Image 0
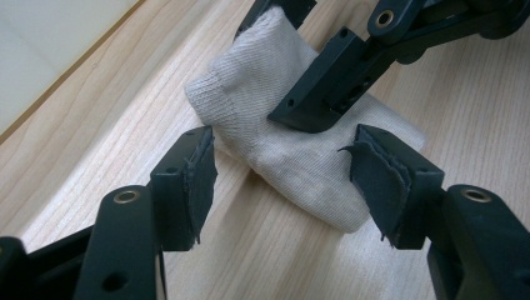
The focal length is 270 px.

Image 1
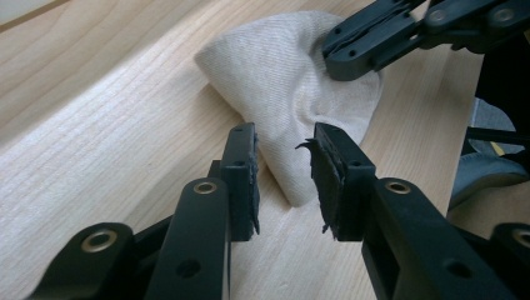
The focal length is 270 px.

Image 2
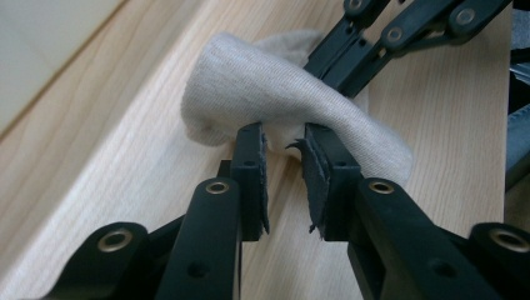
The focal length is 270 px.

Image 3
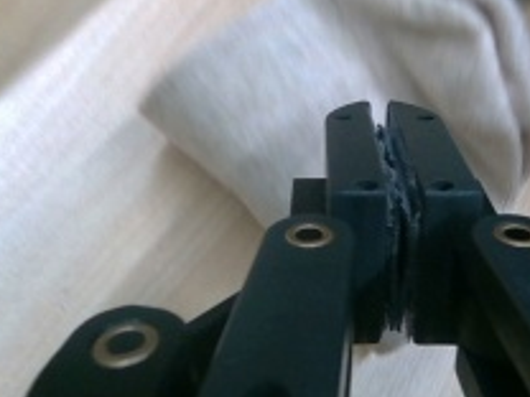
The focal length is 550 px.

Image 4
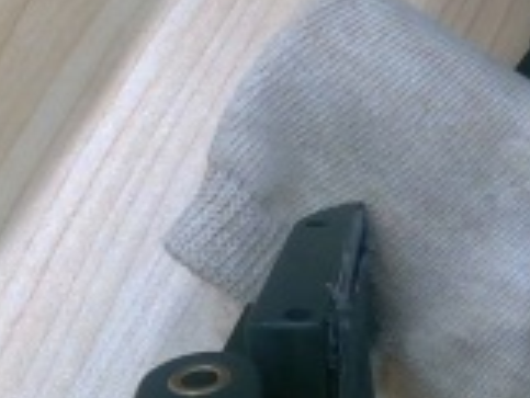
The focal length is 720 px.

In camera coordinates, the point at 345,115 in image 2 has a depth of 9 centimetres.
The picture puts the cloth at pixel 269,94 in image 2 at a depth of 9 centimetres.
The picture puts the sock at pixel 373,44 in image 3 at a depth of 11 centimetres.
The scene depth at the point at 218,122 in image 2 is 10 centimetres.
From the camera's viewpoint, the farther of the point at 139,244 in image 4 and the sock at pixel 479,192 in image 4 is the point at 139,244 in image 4.
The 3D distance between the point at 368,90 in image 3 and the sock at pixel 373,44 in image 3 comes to 1 centimetre.
